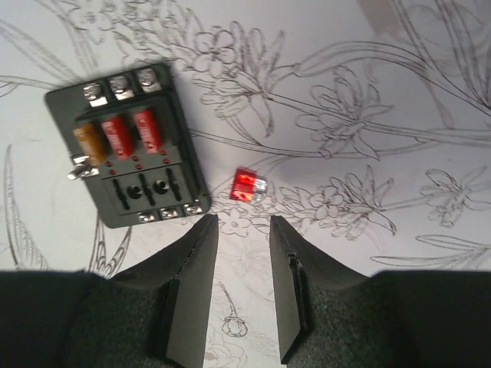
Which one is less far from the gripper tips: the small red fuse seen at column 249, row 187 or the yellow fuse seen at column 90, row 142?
the small red fuse

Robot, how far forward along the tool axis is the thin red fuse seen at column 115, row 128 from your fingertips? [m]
0.026 m

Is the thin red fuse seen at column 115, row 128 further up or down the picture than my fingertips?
up

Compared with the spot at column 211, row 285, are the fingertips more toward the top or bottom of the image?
top

